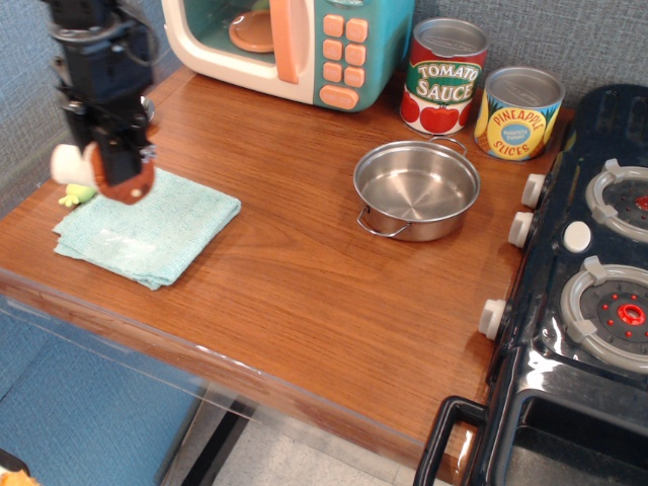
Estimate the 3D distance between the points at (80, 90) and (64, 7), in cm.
5.7
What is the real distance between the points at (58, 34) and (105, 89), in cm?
4.3
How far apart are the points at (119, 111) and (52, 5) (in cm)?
6.9
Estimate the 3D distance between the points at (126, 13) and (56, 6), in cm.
4.6
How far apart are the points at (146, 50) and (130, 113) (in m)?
0.046
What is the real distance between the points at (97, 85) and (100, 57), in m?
0.018
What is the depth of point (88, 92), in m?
0.389
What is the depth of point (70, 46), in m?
0.361
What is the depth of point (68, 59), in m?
0.385
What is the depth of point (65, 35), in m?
0.360
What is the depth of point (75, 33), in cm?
36.2
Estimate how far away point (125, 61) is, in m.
0.391
